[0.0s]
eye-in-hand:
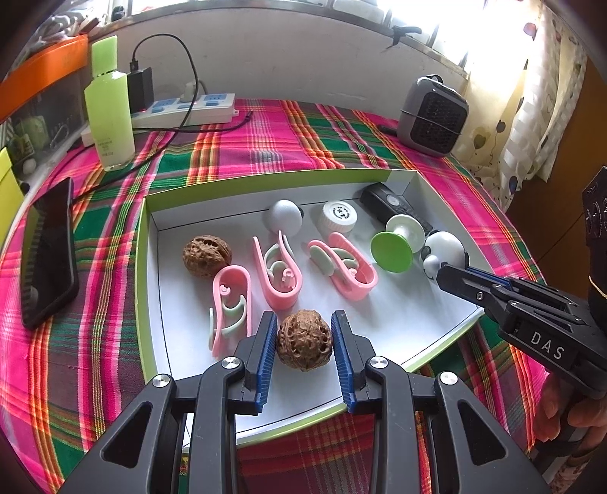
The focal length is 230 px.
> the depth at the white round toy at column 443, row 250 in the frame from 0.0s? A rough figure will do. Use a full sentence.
In camera coordinates, the white round toy at column 443, row 250 in the frame from 0.0s has a depth of 146 millimeters.
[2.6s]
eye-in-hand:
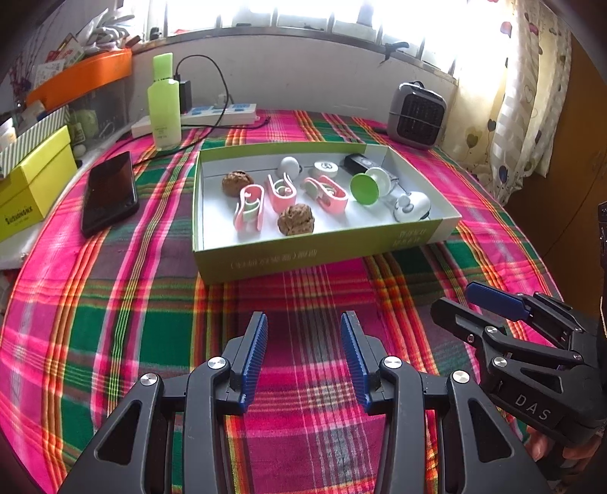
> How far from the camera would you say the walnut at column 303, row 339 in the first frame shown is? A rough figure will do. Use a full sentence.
The distance from the camera to the walnut at column 303, row 339 in the first frame shown is 102 millimeters.
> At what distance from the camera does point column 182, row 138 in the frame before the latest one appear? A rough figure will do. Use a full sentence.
The picture puts point column 182, row 138 in the frame before the latest one at a depth of 233 millimeters.
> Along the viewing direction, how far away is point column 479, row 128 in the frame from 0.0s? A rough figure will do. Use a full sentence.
As far as I can tell, point column 479, row 128 in the frame from 0.0s is 440 millimeters from the camera.
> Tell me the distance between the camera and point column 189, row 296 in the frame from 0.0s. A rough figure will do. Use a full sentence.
Point column 189, row 296 in the frame from 0.0s sits 128 millimeters from the camera.
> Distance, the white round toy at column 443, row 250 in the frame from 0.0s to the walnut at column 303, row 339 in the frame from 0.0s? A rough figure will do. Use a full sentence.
The straight-line distance between the white round toy at column 443, row 250 in the frame from 0.0s and the walnut at column 303, row 339 in the frame from 0.0s is 118 millimeters.
